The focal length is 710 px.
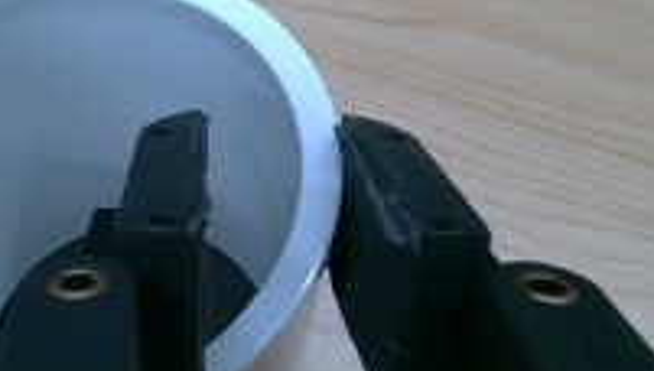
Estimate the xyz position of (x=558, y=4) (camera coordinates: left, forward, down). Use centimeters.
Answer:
(-7.8, 25.7, -6.3)

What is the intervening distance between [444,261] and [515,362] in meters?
0.013

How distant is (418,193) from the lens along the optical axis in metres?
0.085

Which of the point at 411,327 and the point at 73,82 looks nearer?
the point at 411,327

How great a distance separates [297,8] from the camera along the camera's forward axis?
0.817 feet

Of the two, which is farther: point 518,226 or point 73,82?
point 518,226

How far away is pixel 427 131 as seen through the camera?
224 mm

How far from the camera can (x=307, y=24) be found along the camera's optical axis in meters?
0.245

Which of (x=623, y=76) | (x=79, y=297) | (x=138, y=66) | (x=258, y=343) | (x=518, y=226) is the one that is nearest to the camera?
(x=79, y=297)

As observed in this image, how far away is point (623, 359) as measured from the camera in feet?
0.220

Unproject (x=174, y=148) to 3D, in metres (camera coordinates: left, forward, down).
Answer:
(0.021, 0.093, -0.005)

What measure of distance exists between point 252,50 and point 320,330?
9.0 centimetres

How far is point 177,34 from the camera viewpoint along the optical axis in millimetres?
135

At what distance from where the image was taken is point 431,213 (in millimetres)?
81

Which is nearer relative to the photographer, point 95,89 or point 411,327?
point 411,327

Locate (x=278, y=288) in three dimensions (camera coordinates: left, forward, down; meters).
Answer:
(0.007, 0.092, 0.013)

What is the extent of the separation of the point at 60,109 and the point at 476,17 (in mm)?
154

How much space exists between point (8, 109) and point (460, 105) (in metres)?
0.139

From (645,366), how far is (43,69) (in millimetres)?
123

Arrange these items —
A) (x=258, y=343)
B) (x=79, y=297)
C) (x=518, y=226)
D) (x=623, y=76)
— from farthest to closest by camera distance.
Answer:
(x=623, y=76), (x=518, y=226), (x=258, y=343), (x=79, y=297)

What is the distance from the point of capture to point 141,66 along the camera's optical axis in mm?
146

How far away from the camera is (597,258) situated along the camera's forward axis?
0.204 m
